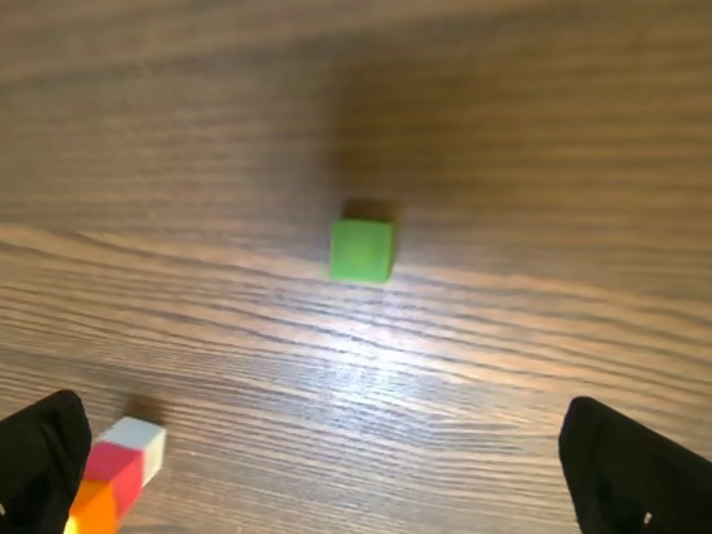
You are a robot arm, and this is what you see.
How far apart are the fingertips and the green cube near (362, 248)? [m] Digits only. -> 0.129
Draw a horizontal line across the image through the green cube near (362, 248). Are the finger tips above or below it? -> below
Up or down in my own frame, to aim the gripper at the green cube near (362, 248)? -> down
